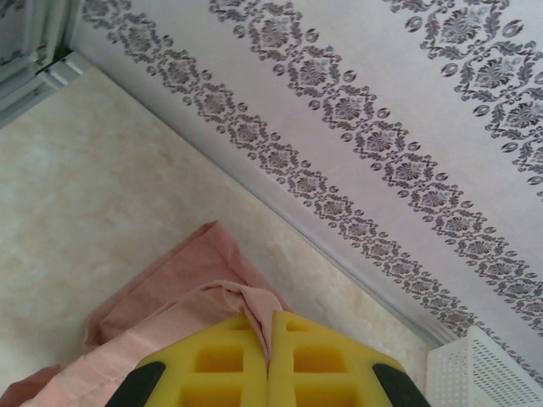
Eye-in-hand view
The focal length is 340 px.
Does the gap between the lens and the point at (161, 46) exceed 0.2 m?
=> Yep
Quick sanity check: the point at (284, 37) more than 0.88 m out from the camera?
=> Nope
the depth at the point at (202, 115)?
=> 0.474 m
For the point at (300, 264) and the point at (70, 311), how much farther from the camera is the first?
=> 0.210 m
